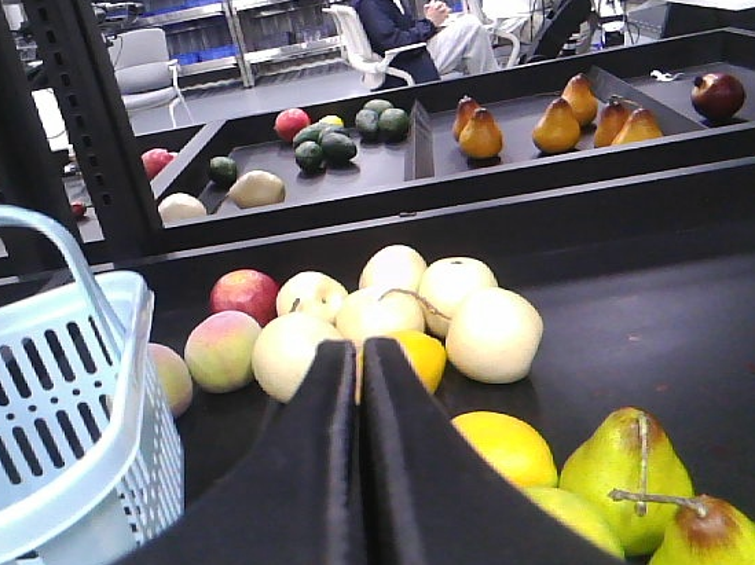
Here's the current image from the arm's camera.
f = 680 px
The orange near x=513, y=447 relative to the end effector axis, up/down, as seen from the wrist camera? In the eye-in-hand camera, the up/down gap between the gripper's aim and the orange near x=513, y=447 is 22.2 cm down.
